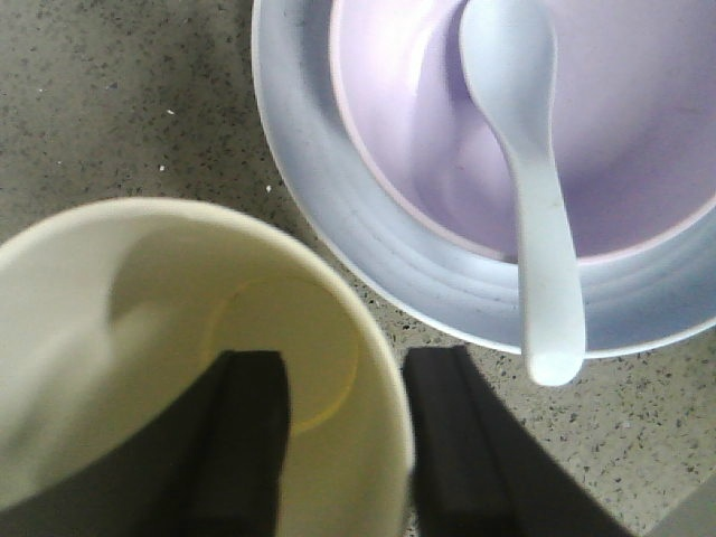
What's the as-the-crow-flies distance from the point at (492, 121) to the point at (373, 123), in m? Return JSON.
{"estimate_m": 0.040}
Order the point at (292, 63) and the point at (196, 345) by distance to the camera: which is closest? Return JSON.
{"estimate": "point at (196, 345)"}
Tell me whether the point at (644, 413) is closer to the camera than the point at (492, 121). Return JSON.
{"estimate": false}
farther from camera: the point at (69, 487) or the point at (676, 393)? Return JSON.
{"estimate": "point at (676, 393)"}
